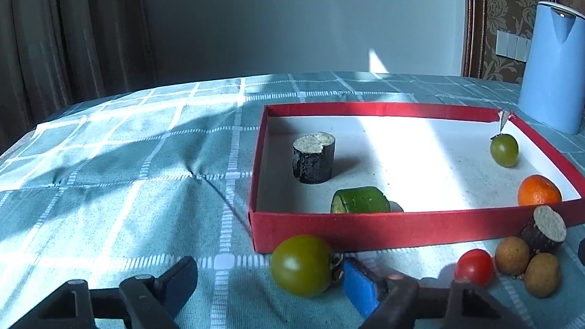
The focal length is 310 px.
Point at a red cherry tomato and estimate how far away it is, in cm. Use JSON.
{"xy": [474, 265], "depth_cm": 14.4}
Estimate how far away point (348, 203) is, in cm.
18.4
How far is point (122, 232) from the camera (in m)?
0.214
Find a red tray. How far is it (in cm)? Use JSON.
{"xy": [423, 148], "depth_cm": 29.4}
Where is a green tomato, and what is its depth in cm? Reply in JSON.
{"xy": [299, 265], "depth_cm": 14.9}
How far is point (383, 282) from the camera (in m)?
0.106
